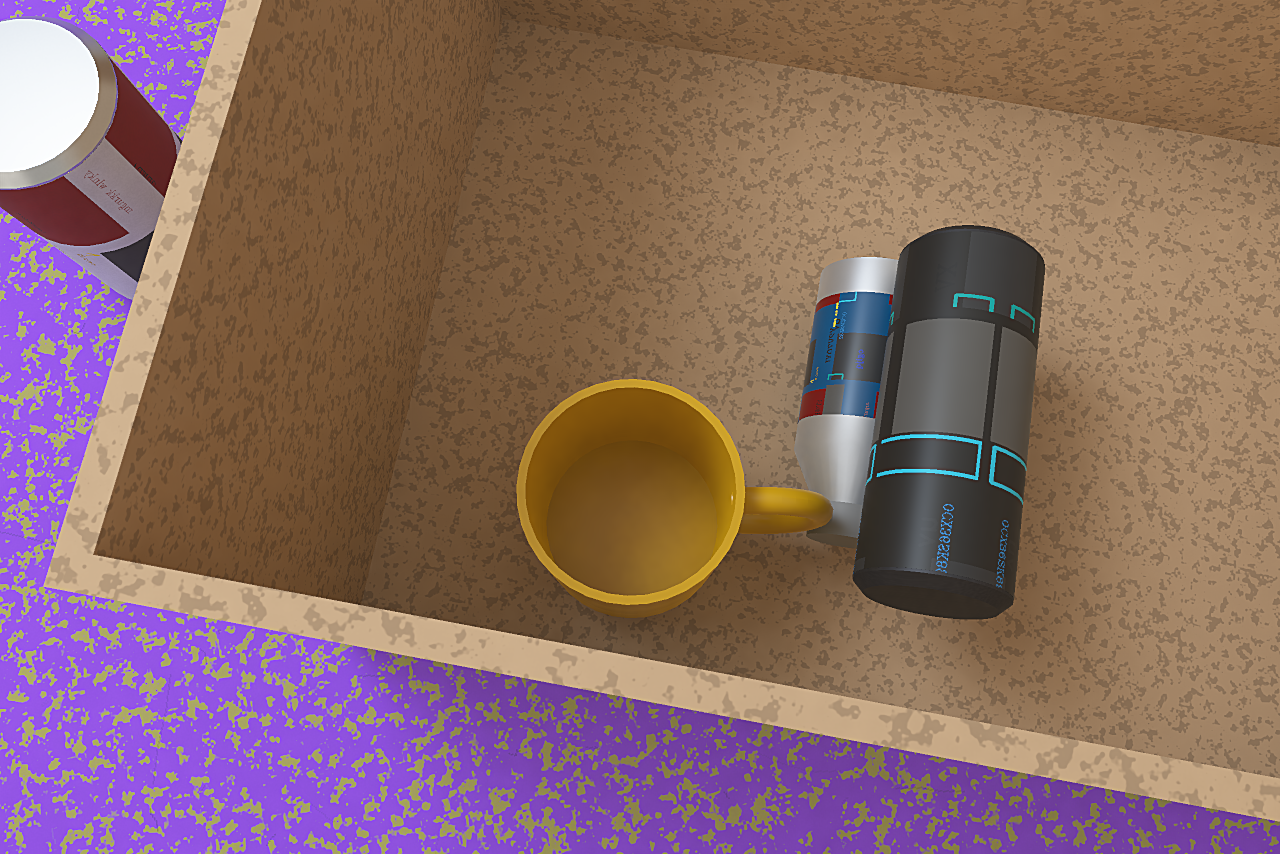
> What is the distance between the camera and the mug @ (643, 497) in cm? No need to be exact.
approximately 44 centimetres
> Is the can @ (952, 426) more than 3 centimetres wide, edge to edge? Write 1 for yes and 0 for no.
1
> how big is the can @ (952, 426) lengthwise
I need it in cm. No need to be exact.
approximately 14 centimetres
